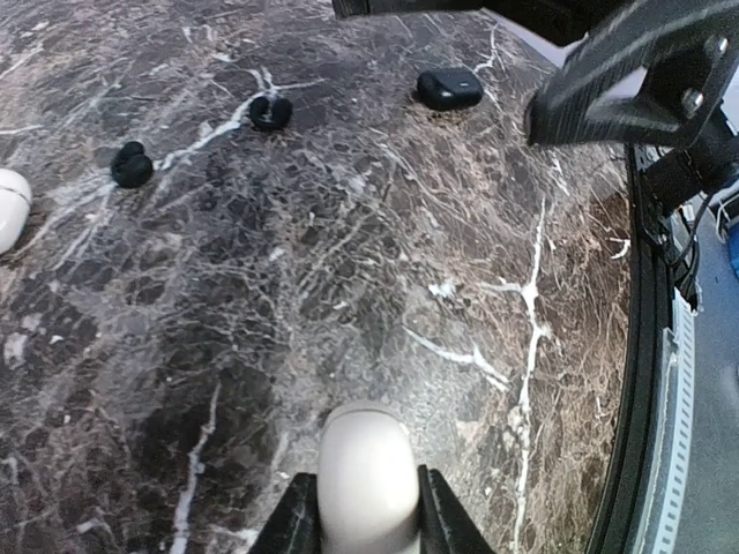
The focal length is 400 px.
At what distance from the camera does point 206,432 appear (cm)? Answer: approx. 14.8 cm
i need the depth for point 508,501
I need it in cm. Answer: approx. 18.1 cm
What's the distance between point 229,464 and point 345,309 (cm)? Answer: approx. 9.2 cm
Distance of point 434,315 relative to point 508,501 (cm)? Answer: approx. 11.3 cm
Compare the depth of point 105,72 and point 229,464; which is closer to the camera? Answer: point 229,464
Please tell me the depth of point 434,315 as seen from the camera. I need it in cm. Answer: approx. 21.2 cm
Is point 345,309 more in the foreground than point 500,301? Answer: yes
